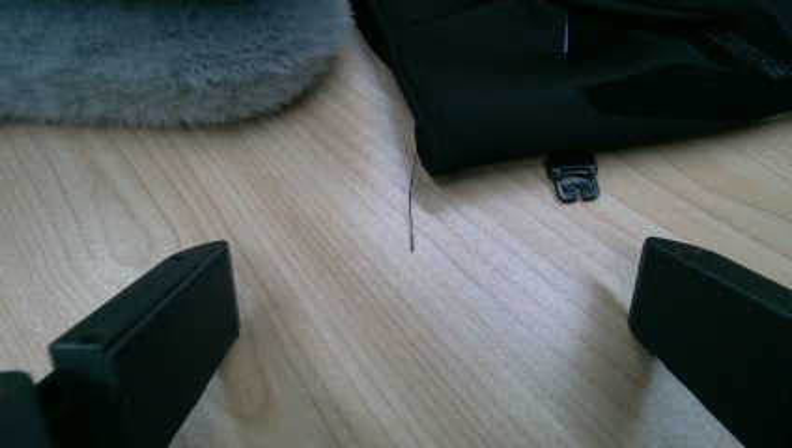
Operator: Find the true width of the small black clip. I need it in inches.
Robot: 0.5
